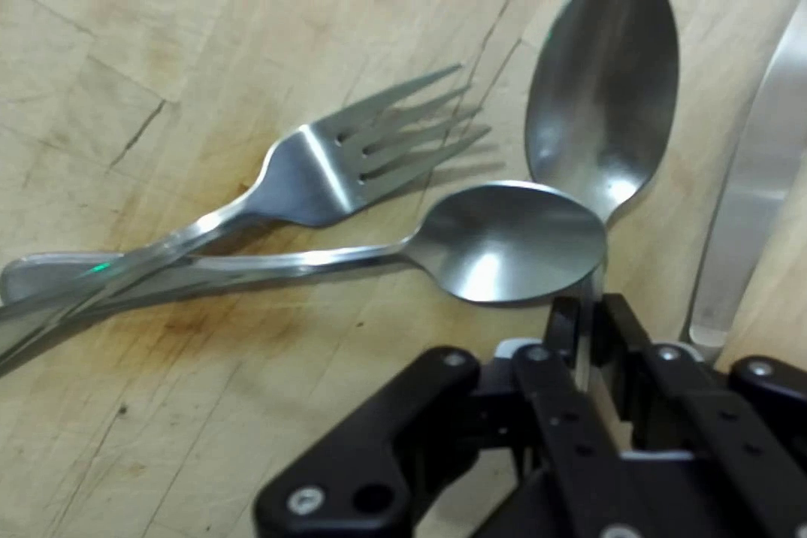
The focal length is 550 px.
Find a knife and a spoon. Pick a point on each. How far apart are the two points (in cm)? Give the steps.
Knife: at (769, 166), depth ≈ 17.6 cm
Spoon: at (602, 97), depth ≈ 16.0 cm
Offset across the image ≈ 6.0 cm
Depth offset = 17.6 − 16.0 = 1.6 cm
Straight-line distance = √(offset across the image² + depth offset²) = √(6.0² + 1.6²) = 6.2 cm
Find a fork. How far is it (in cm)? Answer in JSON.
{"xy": [318, 181], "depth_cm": 15.0}
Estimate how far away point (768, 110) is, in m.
0.172
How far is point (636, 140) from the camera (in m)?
0.164
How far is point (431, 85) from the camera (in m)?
0.157
